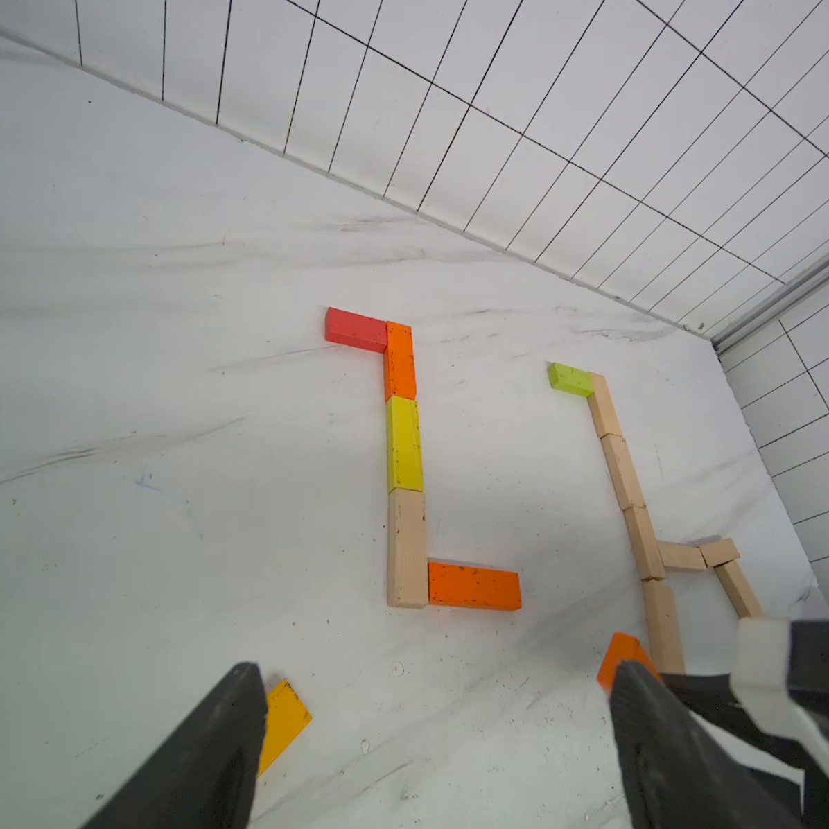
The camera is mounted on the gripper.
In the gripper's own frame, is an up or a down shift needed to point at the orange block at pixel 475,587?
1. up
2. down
2. down
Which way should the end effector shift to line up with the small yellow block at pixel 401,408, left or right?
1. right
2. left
2. left
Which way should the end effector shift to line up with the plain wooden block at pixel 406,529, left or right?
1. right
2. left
2. left
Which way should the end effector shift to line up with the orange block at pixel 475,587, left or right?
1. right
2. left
1. right
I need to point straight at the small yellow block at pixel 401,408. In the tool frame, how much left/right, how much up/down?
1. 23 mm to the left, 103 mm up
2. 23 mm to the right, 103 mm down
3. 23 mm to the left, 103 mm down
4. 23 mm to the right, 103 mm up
3. 23 mm to the left, 103 mm down
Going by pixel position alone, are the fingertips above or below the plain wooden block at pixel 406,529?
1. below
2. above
1. below
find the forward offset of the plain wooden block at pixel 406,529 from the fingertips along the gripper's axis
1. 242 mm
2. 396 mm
1. 242 mm
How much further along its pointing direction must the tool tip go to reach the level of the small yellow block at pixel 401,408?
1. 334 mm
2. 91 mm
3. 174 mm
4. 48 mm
1. 334 mm
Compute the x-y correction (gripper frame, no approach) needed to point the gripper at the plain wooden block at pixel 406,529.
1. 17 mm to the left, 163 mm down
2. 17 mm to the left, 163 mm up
1. 17 mm to the left, 163 mm down
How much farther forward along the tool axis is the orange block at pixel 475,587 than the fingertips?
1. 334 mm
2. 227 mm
2. 227 mm
